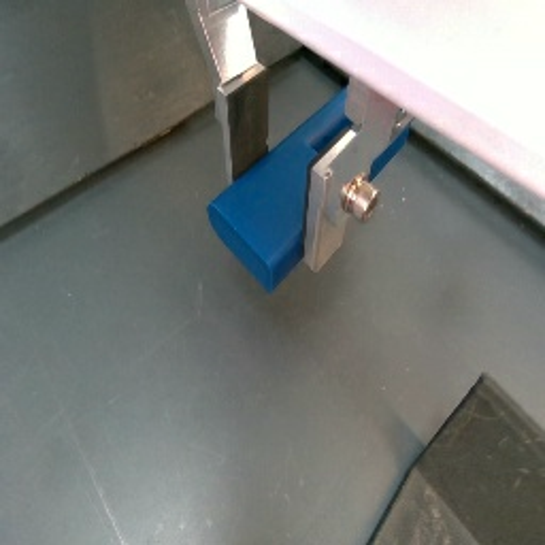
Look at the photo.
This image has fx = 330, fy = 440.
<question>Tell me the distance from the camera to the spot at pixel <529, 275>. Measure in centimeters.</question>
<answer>About 19.7 centimeters.</answer>
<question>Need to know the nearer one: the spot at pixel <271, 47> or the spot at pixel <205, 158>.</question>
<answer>It looks like the spot at pixel <205, 158> is nearer.</answer>
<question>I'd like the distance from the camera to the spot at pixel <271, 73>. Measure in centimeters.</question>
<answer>The depth is 27.3 centimeters.</answer>
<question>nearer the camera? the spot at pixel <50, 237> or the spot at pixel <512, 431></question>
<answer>The spot at pixel <512, 431> is nearer.</answer>
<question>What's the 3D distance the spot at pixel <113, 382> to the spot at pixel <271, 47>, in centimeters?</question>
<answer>Somewhere around 21.6 centimeters.</answer>
